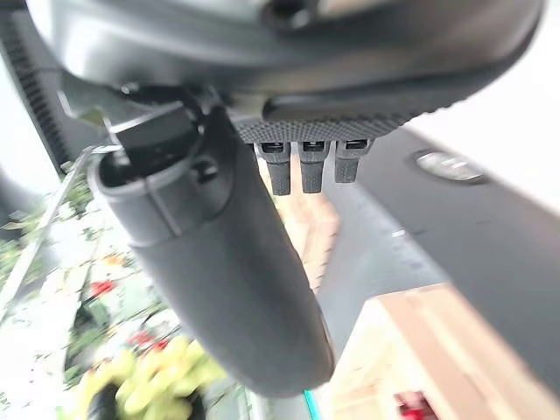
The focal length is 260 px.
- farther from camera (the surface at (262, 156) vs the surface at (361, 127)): The surface at (262, 156).
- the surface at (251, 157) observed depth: 62mm.
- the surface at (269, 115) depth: 61mm.
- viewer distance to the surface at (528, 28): 44mm.
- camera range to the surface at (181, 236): 50mm.
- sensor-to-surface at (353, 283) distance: 642mm.
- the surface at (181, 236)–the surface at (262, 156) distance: 89mm.
